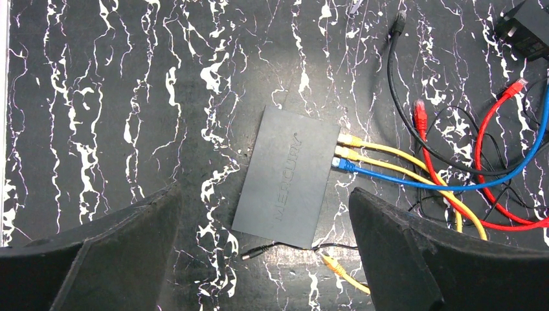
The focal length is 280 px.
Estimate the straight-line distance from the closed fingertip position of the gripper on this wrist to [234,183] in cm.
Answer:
21.8

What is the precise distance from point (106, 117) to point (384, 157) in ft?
1.22

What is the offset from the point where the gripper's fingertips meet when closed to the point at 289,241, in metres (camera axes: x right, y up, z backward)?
(0.027, -0.083, -0.187)

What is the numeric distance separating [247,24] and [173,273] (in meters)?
0.34

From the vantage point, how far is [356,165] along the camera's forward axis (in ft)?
1.23

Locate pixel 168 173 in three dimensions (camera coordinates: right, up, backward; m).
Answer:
(-0.129, -0.020, -0.358)

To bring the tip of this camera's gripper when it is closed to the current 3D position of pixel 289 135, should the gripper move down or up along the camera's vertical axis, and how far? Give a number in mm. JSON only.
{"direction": "up", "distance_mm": 46}

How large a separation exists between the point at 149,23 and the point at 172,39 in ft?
0.13

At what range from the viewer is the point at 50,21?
36.4 cm

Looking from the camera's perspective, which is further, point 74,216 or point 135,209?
point 74,216

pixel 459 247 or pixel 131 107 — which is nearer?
pixel 459 247

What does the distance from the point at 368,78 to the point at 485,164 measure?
206 mm

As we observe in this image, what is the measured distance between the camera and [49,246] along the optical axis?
70 mm

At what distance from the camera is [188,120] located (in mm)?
366

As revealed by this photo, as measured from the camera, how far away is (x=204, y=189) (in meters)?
0.36

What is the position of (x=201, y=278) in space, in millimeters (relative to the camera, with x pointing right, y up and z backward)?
(-86, -151, -349)

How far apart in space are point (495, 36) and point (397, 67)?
164 mm

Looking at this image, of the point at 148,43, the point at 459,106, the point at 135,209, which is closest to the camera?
the point at 135,209

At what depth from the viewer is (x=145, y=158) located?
1.173 ft

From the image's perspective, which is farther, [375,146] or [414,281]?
[375,146]

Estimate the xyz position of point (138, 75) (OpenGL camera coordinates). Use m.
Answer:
(-0.172, 0.109, -0.367)

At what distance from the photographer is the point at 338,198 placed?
0.37 metres

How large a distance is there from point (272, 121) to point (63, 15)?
313 millimetres

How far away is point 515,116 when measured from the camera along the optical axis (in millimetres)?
401

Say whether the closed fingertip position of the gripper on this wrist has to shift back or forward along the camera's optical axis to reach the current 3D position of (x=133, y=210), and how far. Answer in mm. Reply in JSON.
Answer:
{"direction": "back", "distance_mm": 45}

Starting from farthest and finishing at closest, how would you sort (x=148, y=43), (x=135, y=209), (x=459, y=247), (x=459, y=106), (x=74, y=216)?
(x=459, y=106) > (x=148, y=43) > (x=74, y=216) > (x=135, y=209) > (x=459, y=247)

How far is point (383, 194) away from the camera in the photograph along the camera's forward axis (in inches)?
14.81
